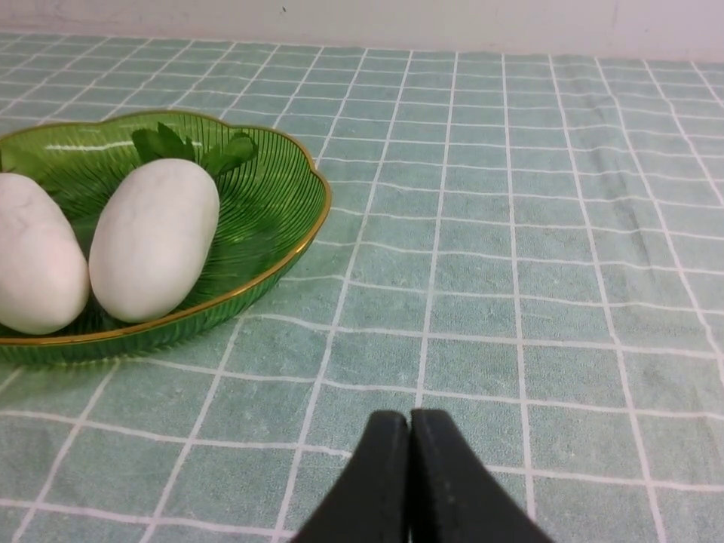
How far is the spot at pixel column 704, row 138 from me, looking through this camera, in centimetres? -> Approx. 54.2 centimetres
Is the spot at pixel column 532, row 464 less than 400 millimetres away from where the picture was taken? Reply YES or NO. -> YES
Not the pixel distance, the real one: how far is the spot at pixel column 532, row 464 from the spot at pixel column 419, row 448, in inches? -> Approx. 8.0 inches
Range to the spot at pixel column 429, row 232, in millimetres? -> Approx. 436 millimetres
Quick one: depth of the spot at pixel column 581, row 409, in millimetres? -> Approx. 307 millimetres
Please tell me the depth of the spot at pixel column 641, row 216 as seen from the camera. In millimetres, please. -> Approx. 443 millimetres
